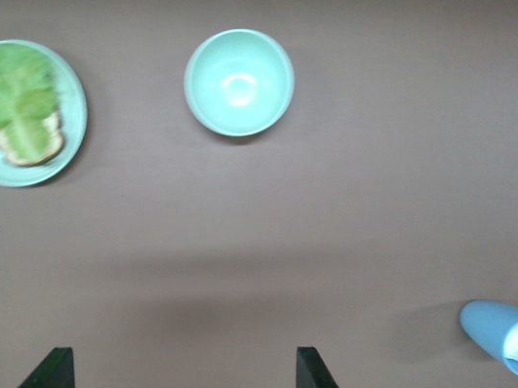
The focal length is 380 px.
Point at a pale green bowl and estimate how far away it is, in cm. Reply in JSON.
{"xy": [240, 71], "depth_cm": 52.3}
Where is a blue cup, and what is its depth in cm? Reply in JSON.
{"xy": [490, 321], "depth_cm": 49.2}
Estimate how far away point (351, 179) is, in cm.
54.3
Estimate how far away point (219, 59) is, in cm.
51.4
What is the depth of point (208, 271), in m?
0.559
